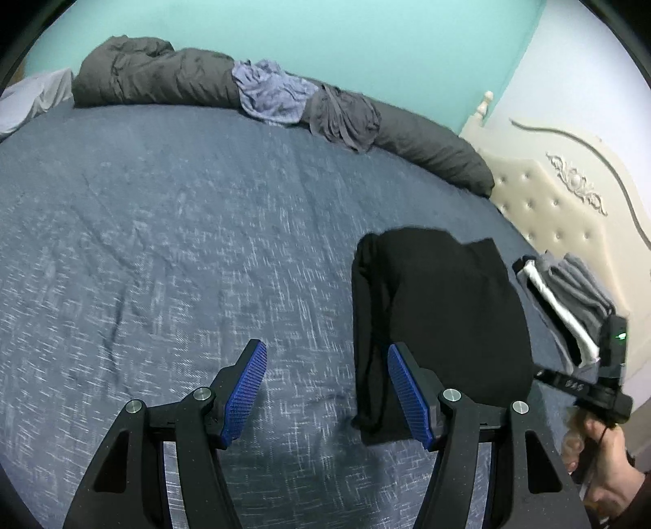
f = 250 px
Please tell me the depth of point (250, 302) as seen from the camera. Don't use digits.
two hundred twenty millimetres
Figure out the depth difference between point (489, 189) and the closer point (162, 182)
Don't use digits.
six hundred thirty-six millimetres
What's the camera's distance to point (183, 279)? Don't use digits.
two hundred four millimetres
Give the depth of point (246, 288) relative to the camera. Don't use digits.
two hundred twenty-seven millimetres
How far would I have to move to get from point (250, 302) to point (183, 279) in a straight line? Don't use digits.
sixty-seven millimetres
Give the depth of point (165, 243) relative to the camera. Don't use digits.
two hundred eighteen millimetres
How far does point (165, 243) sit from point (253, 190)? Don't use digits.
one hundred sixty-seven millimetres
